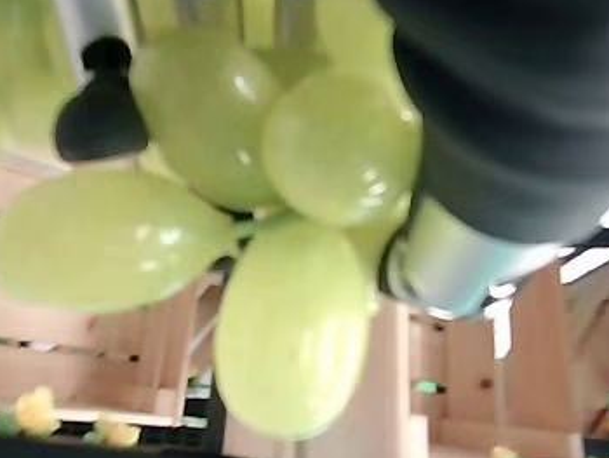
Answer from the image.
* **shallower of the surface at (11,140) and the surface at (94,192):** The surface at (94,192).
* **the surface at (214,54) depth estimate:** 10.8 centimetres.
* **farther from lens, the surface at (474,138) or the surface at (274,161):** The surface at (274,161).
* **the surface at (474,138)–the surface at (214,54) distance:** 6.1 centimetres.
